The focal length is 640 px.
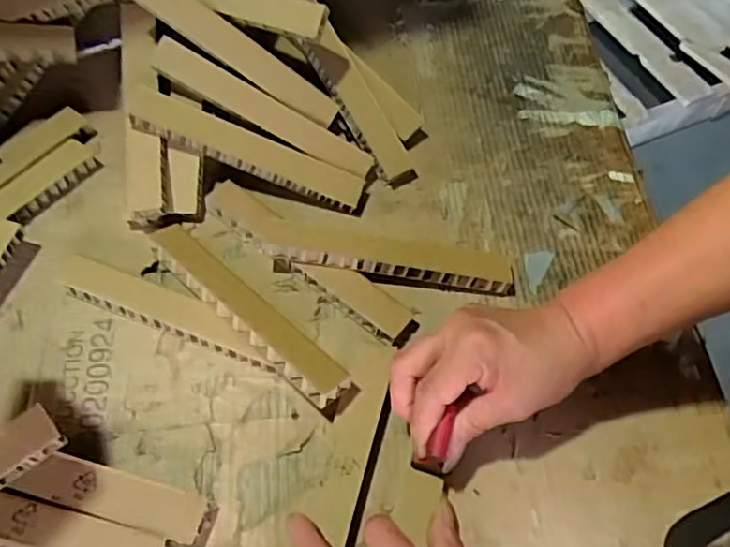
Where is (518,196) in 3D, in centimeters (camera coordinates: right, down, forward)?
(13.9, -7.0, 57.7)

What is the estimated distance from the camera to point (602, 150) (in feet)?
2.005

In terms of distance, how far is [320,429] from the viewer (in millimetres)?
452

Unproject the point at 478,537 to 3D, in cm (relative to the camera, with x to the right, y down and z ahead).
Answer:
(7.6, 17.6, 42.6)

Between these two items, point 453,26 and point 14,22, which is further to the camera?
point 453,26

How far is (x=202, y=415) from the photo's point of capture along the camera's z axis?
45.3 cm

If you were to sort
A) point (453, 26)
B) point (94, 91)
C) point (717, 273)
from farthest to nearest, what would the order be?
1. point (453, 26)
2. point (94, 91)
3. point (717, 273)

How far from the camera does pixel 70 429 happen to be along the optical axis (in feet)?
1.444

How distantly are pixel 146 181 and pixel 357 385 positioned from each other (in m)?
0.235

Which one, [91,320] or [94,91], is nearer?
[91,320]

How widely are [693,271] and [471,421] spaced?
0.160 meters

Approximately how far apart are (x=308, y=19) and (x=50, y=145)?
245 mm

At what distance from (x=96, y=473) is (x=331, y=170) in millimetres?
292

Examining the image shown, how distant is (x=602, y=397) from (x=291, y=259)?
25.8 centimetres

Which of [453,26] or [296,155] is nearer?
[296,155]

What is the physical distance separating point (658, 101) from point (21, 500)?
5.038ft

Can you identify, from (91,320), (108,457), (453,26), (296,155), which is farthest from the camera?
(453,26)

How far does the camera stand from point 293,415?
1.498ft

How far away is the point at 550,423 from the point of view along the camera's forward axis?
1.530 feet

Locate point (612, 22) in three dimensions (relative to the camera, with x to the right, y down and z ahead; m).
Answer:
(0.621, -0.632, 1.599)

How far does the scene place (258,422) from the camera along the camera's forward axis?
453mm

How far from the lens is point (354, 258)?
0.497 meters

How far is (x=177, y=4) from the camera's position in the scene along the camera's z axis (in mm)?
506
